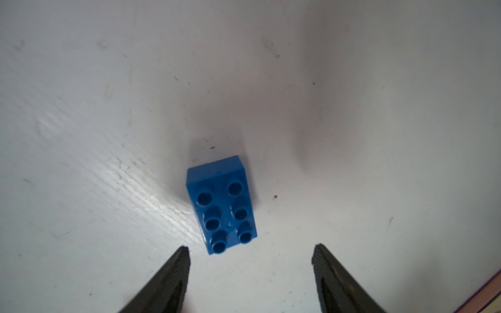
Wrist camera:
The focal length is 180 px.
Is my end effector aligned on the dark blue brick at (220, 206) inside 0.5 inches? (yes/no) Answer: No
Going 1 inch along the direction the fingers point: short of the dark blue brick at (220, 206) still? (yes/no) Answer: No
